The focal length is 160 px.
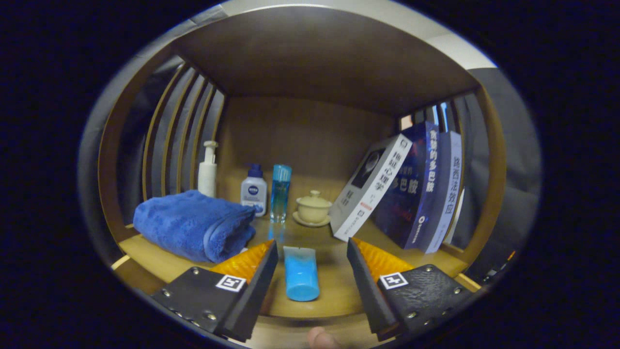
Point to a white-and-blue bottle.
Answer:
(253, 192)

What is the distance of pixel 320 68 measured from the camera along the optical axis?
0.993 feet

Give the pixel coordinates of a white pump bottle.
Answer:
(208, 170)

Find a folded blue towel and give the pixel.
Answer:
(193, 224)

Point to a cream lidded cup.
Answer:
[312, 208]

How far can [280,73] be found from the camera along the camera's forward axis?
338 mm

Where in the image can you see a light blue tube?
[301, 273]

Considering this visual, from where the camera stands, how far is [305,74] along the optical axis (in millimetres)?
340

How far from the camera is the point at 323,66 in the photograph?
0.951 ft

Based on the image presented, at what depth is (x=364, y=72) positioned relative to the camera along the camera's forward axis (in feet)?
0.950

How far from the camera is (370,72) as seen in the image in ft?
0.932

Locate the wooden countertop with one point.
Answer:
[333, 291]
